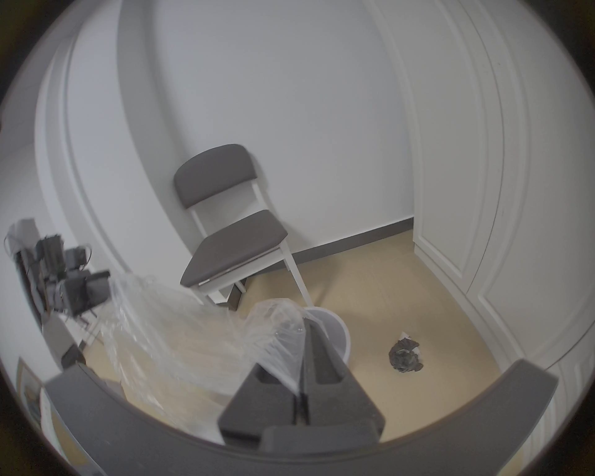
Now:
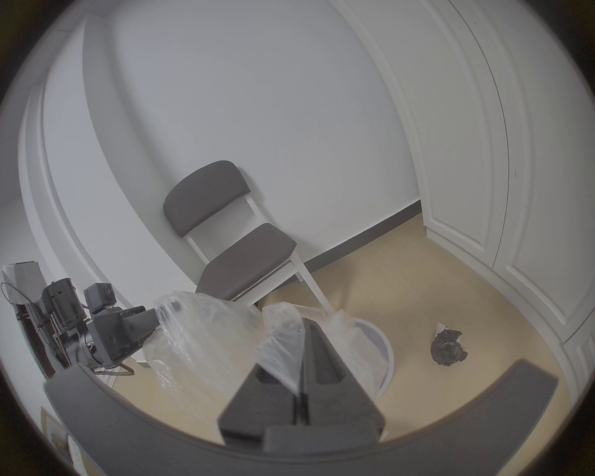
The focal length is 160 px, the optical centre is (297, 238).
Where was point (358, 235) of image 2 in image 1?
[350, 238]
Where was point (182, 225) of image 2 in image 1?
[188, 197]
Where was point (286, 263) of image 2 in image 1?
[275, 249]
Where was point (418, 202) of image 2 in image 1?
[412, 218]
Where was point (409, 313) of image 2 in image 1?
[379, 318]
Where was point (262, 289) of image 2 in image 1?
[250, 269]
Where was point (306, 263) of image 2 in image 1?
[294, 254]
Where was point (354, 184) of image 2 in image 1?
[354, 189]
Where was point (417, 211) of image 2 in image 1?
[409, 226]
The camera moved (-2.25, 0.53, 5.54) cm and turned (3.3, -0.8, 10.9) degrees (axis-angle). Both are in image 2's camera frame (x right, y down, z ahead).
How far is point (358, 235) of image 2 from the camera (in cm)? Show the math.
In image 1: (350, 238)
Lens distortion: small
Corrected for the turn = (350, 238) rotated by (-3.3, 0.8, -10.9) degrees = (352, 237)
Parallax in x = 352 - 358 = -6 px, too small to triangulate
Estimated depth ~ 90.5 cm
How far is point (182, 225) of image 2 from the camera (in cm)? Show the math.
In image 1: (188, 197)
Lens distortion: too large to triangulate
Estimated depth ~ 61.0 cm
